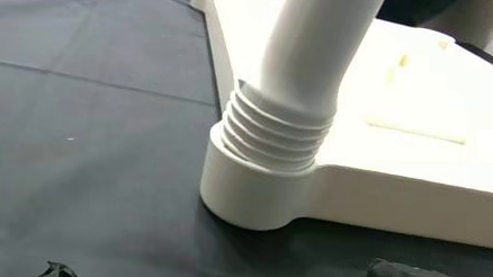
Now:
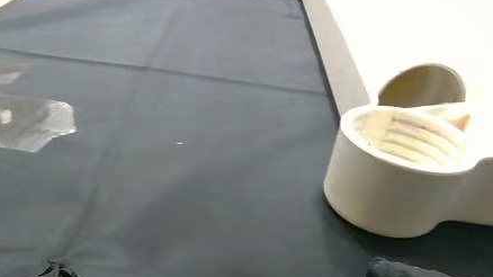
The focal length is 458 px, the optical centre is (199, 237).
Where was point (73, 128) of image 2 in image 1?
out of view
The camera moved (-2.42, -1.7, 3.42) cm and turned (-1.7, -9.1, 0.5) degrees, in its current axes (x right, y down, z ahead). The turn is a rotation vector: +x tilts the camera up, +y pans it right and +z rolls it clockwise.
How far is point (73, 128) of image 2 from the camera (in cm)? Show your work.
Same point in image 1: out of view, so can't triangulate
Estimated depth: about 27.2 cm
